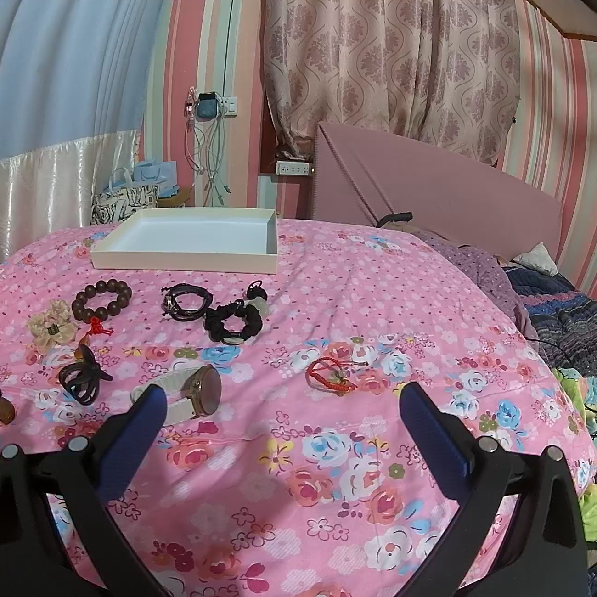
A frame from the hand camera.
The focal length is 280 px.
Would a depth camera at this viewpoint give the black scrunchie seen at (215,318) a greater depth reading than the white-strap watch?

Yes.

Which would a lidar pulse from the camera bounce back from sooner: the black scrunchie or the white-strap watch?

The white-strap watch.

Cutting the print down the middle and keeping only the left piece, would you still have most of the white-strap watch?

Yes.

